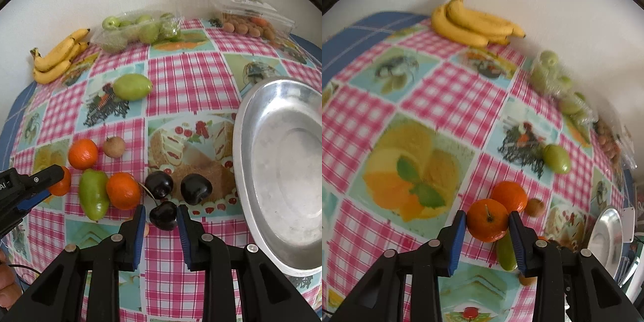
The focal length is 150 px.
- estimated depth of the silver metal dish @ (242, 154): 120 millimetres.
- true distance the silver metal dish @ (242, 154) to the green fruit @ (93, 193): 145 millimetres.
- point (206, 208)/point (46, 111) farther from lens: Point (46, 111).
